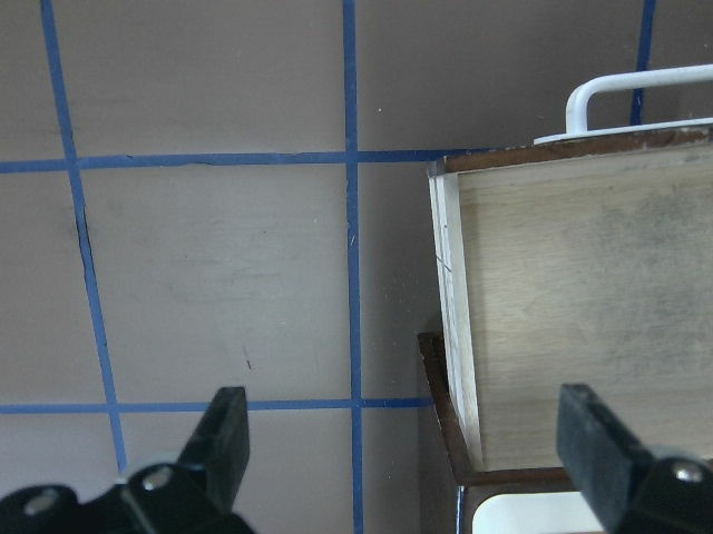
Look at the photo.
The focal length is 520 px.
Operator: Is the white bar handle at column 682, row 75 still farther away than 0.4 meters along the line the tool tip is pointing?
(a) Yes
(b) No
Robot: b
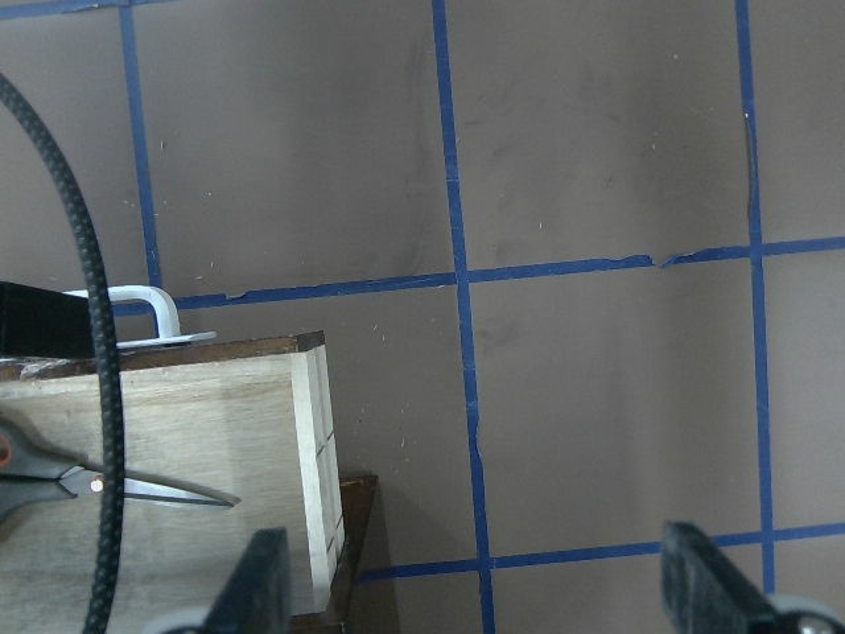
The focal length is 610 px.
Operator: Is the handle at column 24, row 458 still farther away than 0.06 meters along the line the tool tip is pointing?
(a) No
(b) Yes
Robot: b
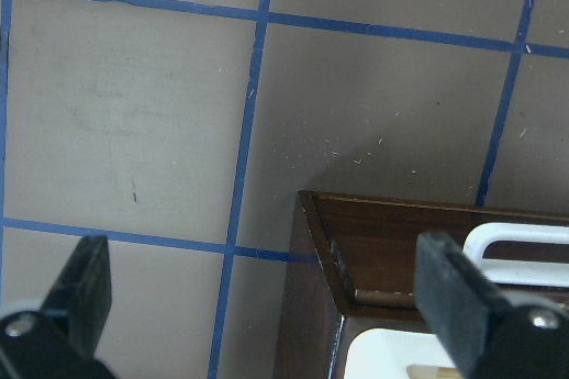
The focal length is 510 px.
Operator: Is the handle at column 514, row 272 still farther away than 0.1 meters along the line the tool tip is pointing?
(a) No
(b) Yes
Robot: b
